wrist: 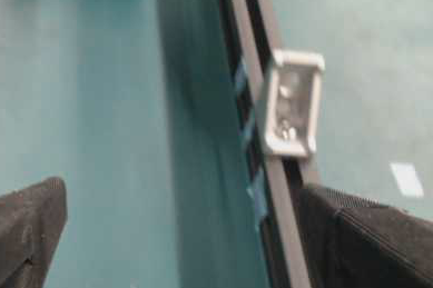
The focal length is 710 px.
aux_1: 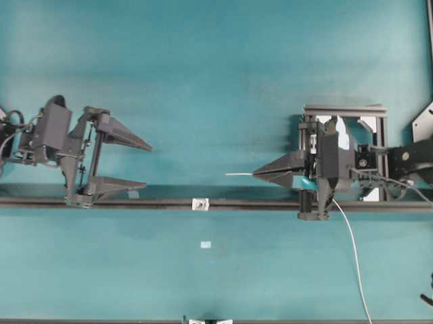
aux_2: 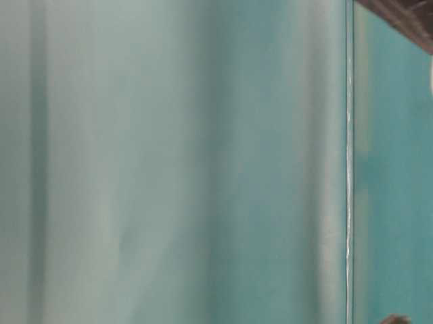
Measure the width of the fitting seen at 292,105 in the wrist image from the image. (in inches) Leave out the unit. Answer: 0.8
